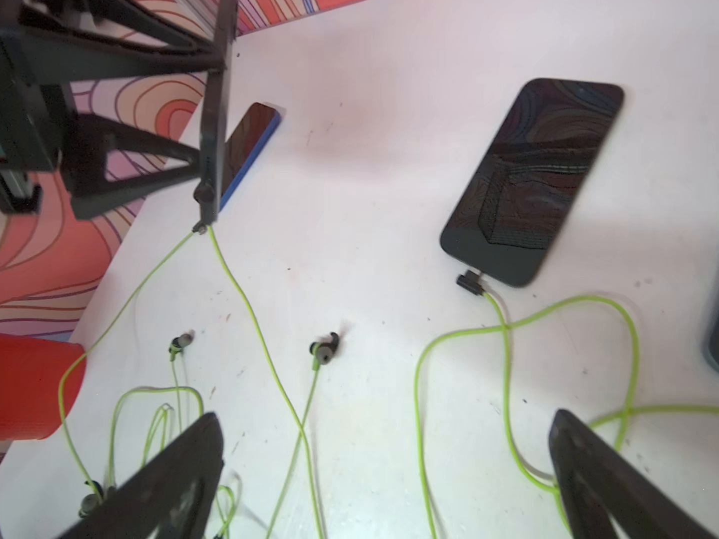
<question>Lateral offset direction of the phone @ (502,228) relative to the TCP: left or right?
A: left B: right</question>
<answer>B</answer>
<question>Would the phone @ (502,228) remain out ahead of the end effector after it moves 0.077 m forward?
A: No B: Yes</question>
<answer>B</answer>
